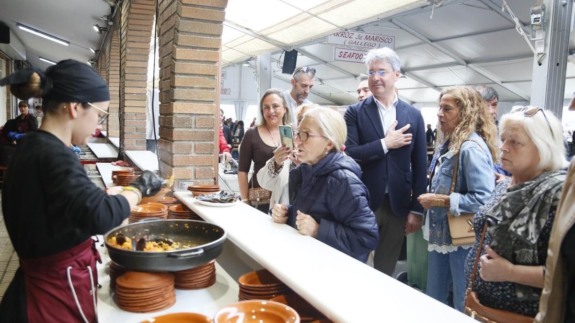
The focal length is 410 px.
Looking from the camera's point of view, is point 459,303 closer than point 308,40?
Yes

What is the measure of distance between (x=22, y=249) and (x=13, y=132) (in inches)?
318

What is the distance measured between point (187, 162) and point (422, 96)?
54.6 ft

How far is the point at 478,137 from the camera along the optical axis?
2.46m

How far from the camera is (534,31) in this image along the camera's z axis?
3.65 metres

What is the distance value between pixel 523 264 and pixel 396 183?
118 cm

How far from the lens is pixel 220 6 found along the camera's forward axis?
313cm

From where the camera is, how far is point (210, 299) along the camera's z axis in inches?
64.1

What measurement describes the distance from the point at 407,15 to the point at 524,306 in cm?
909

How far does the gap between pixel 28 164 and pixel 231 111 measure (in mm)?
23498

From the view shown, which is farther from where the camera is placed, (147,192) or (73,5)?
(73,5)

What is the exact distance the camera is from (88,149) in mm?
7156

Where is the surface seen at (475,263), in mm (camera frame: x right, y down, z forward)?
(745, 405, 1648)

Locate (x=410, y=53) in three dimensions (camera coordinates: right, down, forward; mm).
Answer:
(3679, -3241, 12422)

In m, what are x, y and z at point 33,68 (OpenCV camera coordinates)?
(-0.74, -0.27, 1.21)

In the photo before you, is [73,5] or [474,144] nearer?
[474,144]

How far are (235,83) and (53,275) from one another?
77.2 ft

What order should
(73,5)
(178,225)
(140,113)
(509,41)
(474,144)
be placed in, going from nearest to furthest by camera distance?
(178,225) → (474,144) → (140,113) → (73,5) → (509,41)

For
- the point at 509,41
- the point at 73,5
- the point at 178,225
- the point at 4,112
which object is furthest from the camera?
the point at 4,112

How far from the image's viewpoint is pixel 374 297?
1226 millimetres

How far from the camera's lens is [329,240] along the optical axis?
5.89 feet

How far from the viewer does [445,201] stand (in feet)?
7.77

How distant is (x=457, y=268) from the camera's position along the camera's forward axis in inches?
96.0
